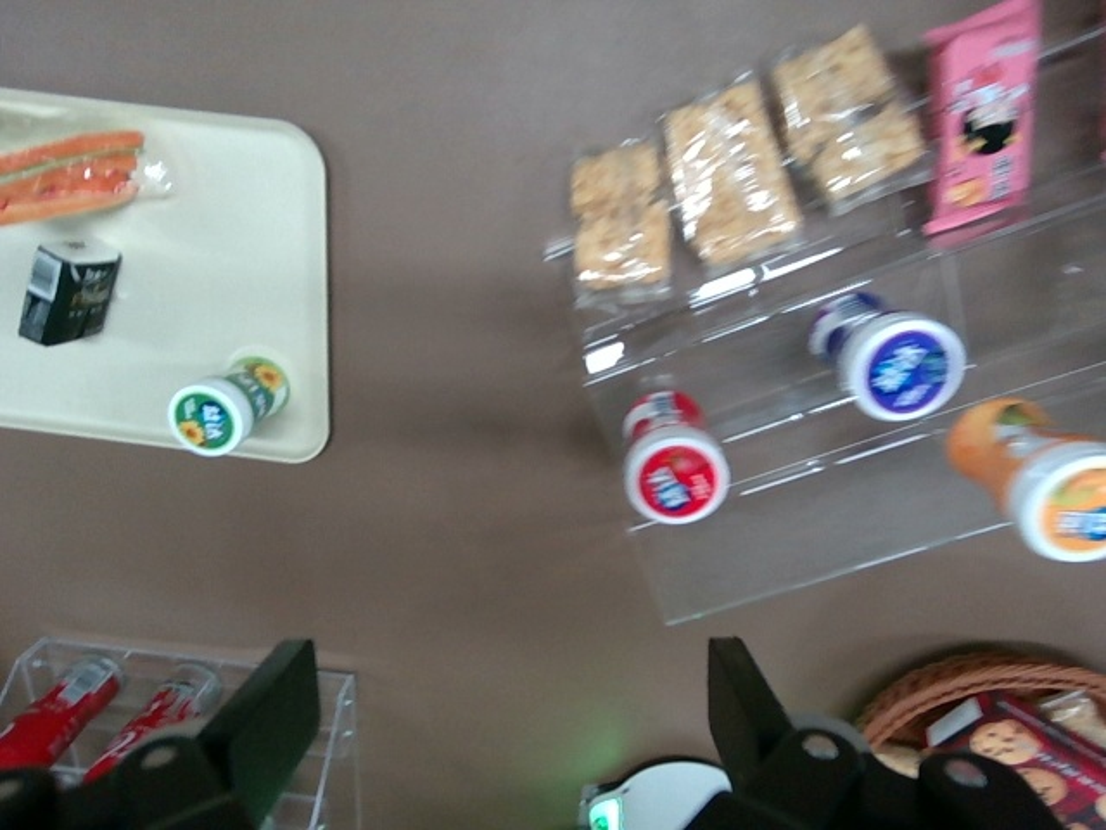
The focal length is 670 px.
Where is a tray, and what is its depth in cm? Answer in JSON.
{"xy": [208, 241], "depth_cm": 51.0}
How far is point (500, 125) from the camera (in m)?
0.47
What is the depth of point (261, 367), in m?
0.53
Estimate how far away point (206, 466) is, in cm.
57.9
